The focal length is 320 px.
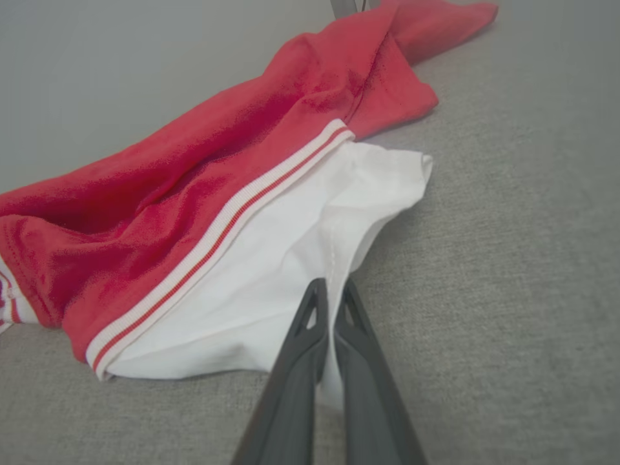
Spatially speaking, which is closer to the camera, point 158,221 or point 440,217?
point 440,217

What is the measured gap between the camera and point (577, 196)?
103 millimetres

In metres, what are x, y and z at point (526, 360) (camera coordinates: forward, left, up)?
(0.078, -0.057, -0.034)

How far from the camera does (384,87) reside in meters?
0.180

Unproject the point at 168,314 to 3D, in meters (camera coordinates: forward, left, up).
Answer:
(0.132, 0.059, -0.034)

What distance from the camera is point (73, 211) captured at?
0.555 feet

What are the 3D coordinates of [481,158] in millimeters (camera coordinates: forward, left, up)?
(132, -72, 31)

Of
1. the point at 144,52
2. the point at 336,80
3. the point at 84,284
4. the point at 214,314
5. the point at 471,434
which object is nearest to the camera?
the point at 471,434

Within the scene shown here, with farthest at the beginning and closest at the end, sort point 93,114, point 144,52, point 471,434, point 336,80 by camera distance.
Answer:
point 93,114
point 144,52
point 336,80
point 471,434

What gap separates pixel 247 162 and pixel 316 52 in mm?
78

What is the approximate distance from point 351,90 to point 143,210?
0.417ft

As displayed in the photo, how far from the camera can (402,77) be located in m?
0.180

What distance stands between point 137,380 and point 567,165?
0.614ft

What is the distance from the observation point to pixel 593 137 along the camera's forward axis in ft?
0.389

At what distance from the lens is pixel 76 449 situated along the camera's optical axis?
0.392 ft

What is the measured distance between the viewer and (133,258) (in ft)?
0.497

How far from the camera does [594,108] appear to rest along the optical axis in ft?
0.422

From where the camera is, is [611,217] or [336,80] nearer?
[611,217]

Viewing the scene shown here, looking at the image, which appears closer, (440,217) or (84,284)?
(440,217)

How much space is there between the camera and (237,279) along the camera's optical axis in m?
0.130

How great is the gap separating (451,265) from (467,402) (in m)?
0.043

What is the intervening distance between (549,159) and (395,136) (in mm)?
69

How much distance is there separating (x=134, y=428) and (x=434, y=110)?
197 millimetres
